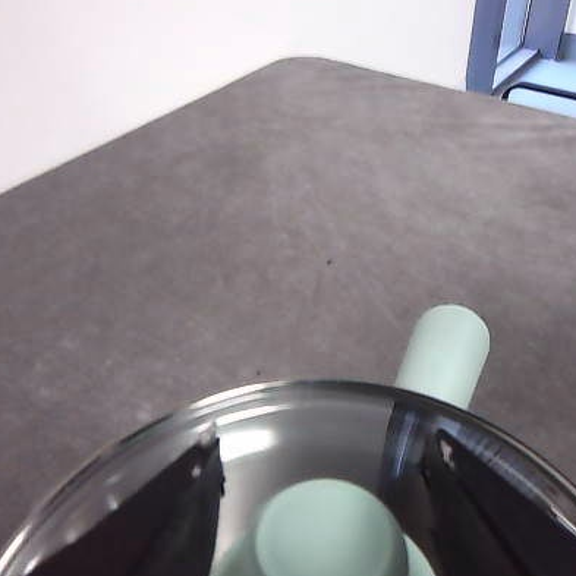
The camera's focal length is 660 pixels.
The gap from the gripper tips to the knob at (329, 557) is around 1.8 cm.
